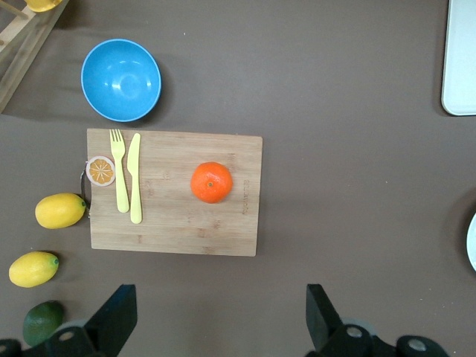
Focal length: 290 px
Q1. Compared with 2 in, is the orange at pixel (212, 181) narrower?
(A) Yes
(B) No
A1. (B)

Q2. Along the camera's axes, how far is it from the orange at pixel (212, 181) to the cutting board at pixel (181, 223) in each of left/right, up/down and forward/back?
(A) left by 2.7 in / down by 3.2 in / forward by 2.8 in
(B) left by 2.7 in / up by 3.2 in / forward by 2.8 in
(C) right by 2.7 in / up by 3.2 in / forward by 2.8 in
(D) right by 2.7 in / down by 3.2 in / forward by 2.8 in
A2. (A)

